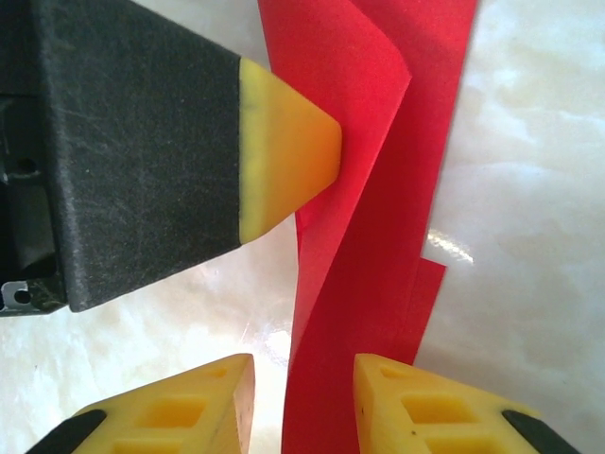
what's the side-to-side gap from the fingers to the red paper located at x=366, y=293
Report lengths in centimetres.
1.8 to the right
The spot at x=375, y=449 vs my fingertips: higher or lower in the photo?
lower
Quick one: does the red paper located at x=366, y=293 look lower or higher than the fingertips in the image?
higher
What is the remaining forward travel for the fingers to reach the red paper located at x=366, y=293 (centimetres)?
2.0
